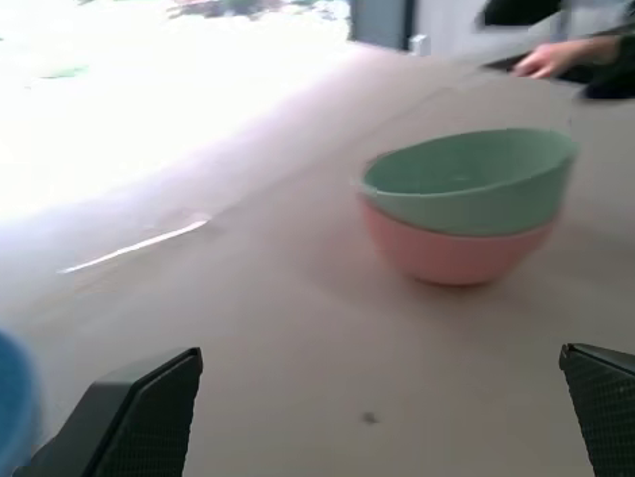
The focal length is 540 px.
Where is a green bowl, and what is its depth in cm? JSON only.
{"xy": [476, 193], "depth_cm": 27.5}
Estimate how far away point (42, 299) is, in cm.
33.4
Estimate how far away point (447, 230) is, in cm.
29.7
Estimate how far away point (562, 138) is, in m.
0.31
